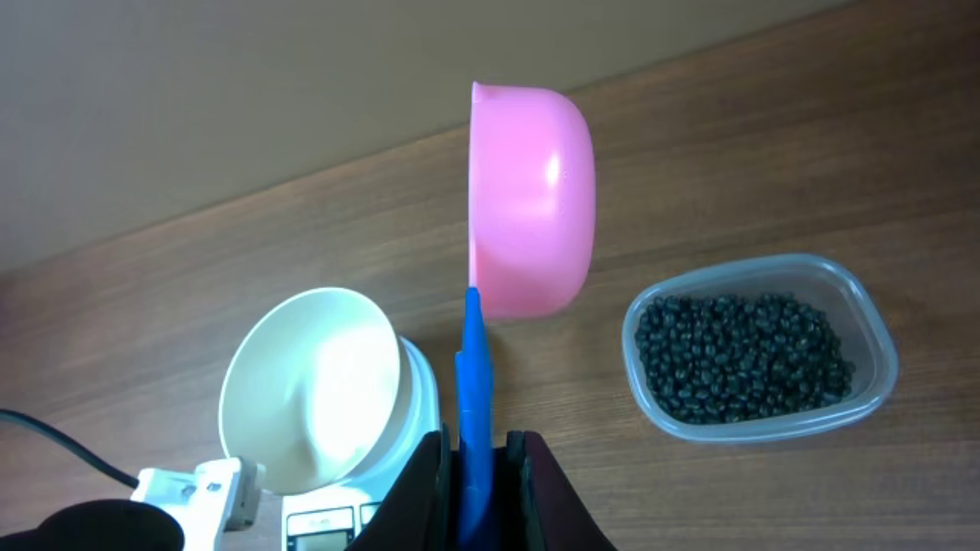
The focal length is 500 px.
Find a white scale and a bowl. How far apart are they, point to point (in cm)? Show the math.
White scale: at (328, 513), depth ≈ 42.7 cm
Bowl: at (807, 276), depth ≈ 35.2 cm
Gap in the image plane ≈ 42.0 cm
Depth gap = 42.7 − 35.2 = 7.5 cm
Straight-line distance = √(gap in the image plane² + depth gap²) = √(42.0² + 7.5²) = 42.7 cm
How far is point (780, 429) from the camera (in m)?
0.306
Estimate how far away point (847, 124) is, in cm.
45.5
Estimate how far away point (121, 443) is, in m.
0.563
